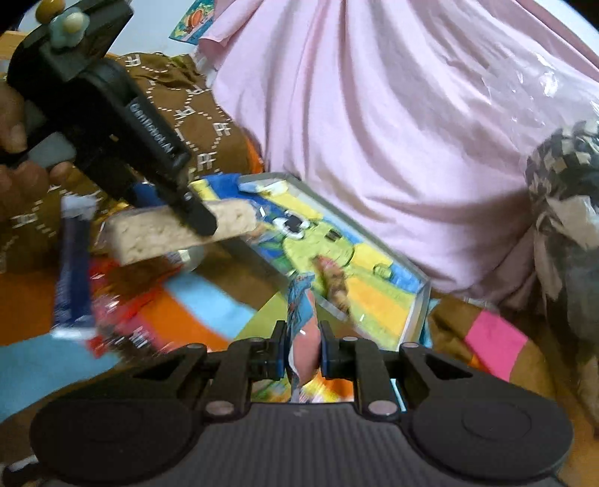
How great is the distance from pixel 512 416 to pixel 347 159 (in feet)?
1.66

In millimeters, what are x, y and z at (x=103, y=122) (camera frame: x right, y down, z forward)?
(-105, -73, 106)

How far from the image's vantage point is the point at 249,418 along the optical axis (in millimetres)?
52

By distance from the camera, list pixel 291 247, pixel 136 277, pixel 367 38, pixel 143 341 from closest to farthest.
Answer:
pixel 143 341 → pixel 136 277 → pixel 291 247 → pixel 367 38

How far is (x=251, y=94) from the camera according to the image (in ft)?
1.68

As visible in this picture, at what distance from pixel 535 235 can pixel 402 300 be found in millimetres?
282

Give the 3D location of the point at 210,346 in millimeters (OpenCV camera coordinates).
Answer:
(-87, 81, 246)

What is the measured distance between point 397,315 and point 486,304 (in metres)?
0.21

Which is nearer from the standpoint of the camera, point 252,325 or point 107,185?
point 107,185

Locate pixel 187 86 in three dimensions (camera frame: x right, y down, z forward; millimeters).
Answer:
(-204, -309, 390)

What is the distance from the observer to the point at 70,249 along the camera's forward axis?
0.21 m

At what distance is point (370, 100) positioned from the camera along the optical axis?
0.47 metres

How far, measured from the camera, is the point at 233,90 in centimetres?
51.3

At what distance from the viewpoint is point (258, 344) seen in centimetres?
9.8

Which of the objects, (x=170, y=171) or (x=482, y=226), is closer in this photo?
(x=170, y=171)

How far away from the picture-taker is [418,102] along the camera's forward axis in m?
0.45

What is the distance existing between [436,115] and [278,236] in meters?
0.39

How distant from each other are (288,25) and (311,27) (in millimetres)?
50

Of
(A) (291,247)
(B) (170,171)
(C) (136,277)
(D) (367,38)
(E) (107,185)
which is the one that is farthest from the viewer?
(D) (367,38)

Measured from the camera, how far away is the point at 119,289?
23.2 cm

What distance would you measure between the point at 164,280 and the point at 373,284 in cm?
29.8

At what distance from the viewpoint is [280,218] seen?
452mm

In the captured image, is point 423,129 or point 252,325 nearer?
point 252,325
